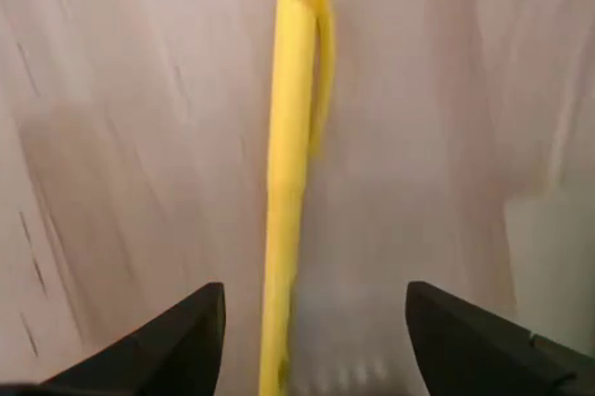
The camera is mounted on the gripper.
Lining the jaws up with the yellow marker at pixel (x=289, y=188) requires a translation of 0.008 m left and 0.025 m up.
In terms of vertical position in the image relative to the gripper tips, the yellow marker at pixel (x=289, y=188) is further up.
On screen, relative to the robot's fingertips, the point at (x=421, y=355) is lower.
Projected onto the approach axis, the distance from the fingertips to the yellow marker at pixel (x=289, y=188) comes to 0.021 m.
